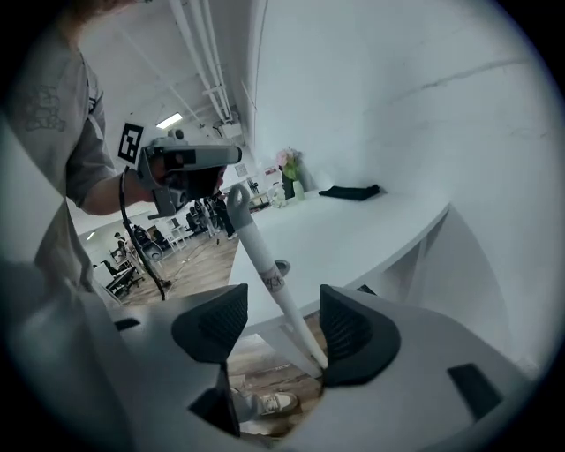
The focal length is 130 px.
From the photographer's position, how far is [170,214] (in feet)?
0.591

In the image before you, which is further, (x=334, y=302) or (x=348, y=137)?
(x=348, y=137)

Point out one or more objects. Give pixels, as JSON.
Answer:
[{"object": "white broom handle", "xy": [267, 272]}]

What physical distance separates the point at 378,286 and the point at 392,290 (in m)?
0.130

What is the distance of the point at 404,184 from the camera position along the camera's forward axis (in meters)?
0.353

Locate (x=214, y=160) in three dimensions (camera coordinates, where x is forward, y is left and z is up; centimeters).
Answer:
(15.7, 9.2, 8.5)

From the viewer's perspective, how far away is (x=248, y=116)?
7.494ft

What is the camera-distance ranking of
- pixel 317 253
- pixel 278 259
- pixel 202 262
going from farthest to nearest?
pixel 202 262 → pixel 278 259 → pixel 317 253

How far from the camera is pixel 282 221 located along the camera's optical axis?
1.890 ft

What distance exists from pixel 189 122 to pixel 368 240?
12.943 feet

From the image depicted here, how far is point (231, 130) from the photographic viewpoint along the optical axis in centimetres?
307.1

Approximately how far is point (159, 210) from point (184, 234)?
15.092 ft

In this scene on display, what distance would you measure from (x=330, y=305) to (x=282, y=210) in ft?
2.266

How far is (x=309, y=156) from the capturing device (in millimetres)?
925

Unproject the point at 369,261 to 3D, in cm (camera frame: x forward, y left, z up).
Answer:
(19.6, -14.2, -6.3)

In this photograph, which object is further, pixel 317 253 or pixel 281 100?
pixel 281 100

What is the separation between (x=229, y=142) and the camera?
4.179 meters

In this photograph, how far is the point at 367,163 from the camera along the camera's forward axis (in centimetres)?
47.5
